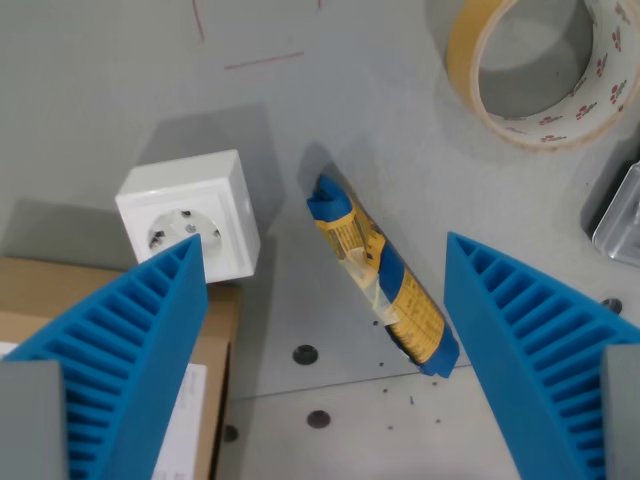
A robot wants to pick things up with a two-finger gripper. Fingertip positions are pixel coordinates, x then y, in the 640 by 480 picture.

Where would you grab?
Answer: [[351, 294], [418, 253]]

